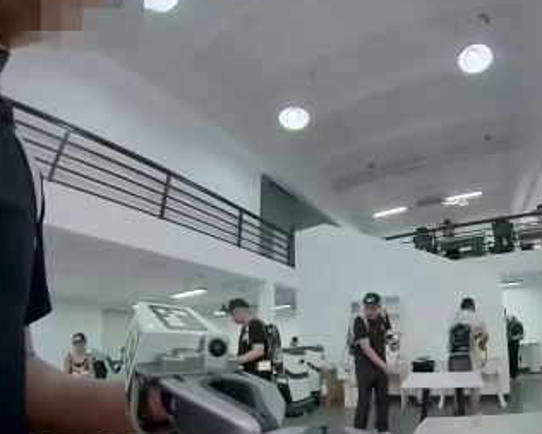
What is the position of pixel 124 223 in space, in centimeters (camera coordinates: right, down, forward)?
(-182.0, 0.6, 321.2)

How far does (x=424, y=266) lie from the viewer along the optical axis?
3832mm

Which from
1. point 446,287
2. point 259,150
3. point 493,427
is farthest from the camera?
point 259,150

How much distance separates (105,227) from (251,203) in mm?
3059

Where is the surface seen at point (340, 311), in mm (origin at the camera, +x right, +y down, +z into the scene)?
(1268, 1719, 4464)

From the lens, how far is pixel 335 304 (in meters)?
4.594

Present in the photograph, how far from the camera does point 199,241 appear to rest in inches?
157.89

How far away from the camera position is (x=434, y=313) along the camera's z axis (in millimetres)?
3399

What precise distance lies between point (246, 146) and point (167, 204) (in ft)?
7.562

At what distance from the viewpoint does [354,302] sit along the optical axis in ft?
14.279

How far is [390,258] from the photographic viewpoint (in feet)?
13.953

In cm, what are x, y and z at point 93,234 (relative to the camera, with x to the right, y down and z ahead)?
(-205.2, 8.4, 288.3)

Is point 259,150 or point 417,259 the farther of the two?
point 259,150

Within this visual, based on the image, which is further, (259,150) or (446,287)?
(259,150)

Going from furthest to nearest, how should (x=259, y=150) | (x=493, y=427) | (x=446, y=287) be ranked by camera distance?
(x=259, y=150) → (x=446, y=287) → (x=493, y=427)

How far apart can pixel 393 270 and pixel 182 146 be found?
418.7cm

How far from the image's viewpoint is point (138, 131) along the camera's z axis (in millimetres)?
4004

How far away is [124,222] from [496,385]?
5.714 m

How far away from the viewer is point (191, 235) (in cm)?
392.1

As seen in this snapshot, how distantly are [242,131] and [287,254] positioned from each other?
2789 millimetres

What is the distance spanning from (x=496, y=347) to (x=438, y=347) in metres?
0.936

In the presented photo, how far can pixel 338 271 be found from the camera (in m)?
4.810
